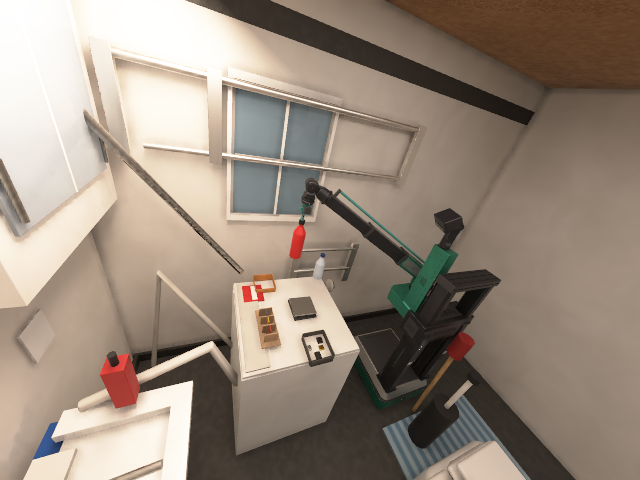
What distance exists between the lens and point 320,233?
174.7cm

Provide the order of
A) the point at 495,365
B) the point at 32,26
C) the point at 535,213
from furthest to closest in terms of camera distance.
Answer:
the point at 495,365 > the point at 535,213 > the point at 32,26

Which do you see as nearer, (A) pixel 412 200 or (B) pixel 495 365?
(A) pixel 412 200

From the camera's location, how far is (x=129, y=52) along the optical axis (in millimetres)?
869

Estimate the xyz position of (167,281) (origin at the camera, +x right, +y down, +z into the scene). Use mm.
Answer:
(-867, 236, 1291)

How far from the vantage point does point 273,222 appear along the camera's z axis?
1.550 metres

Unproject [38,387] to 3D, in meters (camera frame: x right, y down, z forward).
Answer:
(-1.028, 0.539, 0.829)

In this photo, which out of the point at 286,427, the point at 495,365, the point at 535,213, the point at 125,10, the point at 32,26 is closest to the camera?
the point at 32,26

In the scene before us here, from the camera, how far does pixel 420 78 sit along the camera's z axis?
138.2 cm

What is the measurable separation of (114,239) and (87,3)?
998mm

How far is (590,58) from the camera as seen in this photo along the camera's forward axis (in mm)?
1185

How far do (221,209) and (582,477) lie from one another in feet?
10.384

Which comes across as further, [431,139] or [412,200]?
[412,200]

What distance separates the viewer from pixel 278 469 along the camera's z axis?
139.6 cm

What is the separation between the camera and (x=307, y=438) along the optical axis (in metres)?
1.556

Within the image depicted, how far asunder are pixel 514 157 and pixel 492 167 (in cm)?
18.1

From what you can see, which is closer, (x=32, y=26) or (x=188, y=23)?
(x=32, y=26)

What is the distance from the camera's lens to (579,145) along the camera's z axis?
1.645m

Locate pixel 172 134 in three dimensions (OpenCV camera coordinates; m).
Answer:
(-0.713, -0.510, 1.097)

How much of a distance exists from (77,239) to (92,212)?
0.151 m

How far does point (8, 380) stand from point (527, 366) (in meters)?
3.076

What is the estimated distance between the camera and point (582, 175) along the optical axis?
163.3 cm

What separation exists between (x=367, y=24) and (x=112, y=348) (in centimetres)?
234.7
